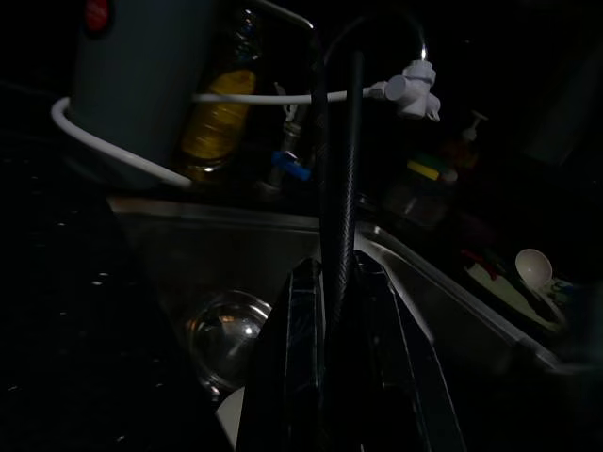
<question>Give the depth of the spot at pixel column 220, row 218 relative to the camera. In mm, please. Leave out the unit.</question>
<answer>508</answer>
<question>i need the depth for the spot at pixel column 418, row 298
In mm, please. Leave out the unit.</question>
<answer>661</answer>
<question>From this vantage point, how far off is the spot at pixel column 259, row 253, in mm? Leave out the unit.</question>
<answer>562</answer>
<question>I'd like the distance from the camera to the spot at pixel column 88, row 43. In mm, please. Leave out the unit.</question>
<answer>348</answer>
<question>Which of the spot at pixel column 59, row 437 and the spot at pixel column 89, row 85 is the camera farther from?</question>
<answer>spot at pixel column 89, row 85</answer>
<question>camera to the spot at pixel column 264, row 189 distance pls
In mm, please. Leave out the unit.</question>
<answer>588</answer>
